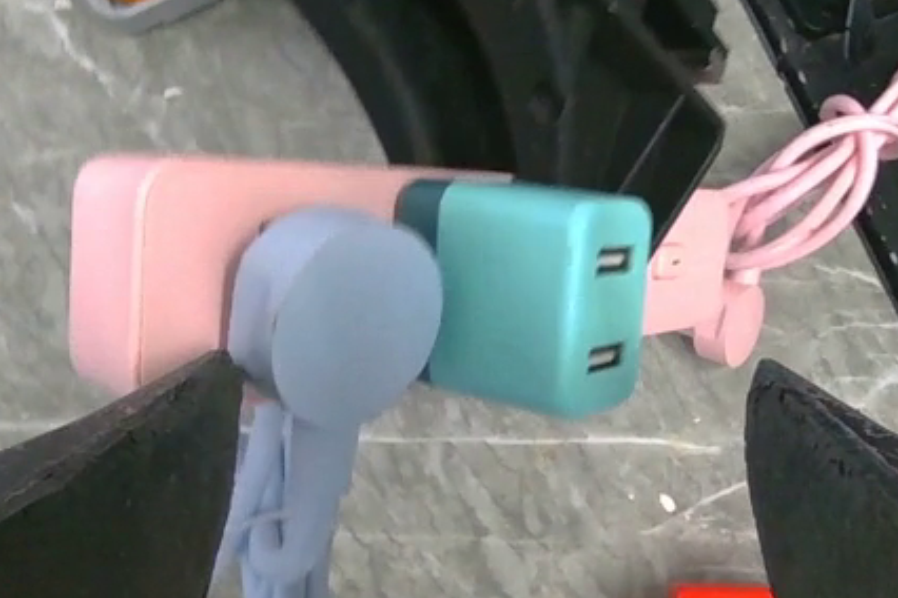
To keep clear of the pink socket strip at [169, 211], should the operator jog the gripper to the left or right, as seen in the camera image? Right.
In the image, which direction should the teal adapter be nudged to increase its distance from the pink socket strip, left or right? Right.
